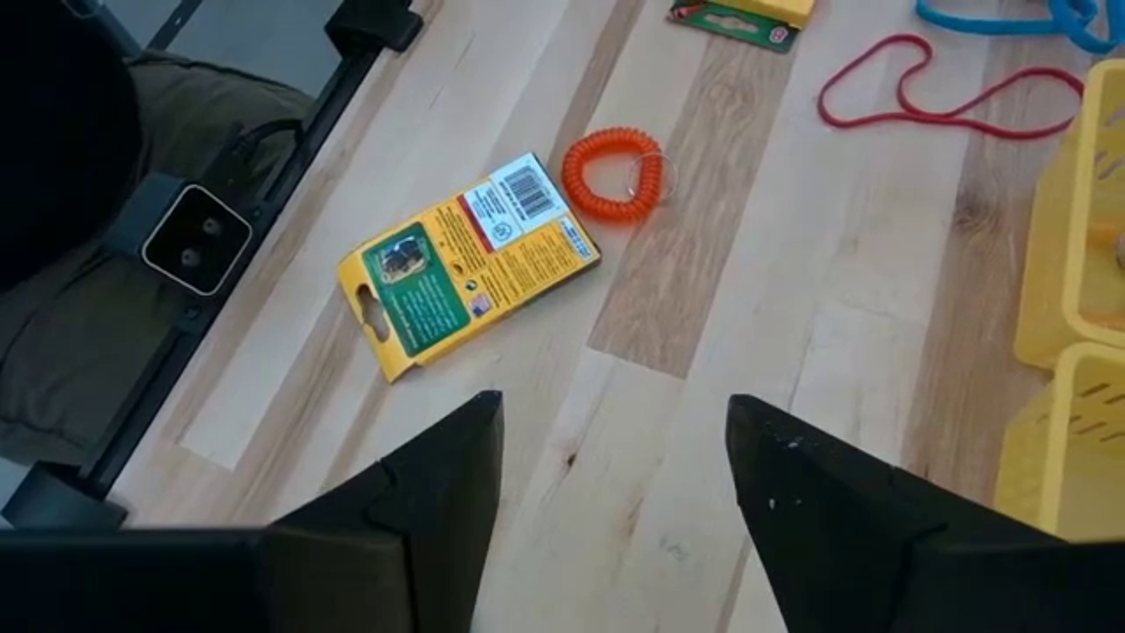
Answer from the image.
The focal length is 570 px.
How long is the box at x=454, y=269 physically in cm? 11.3
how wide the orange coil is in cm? 4.9
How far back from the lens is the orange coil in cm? 28.9
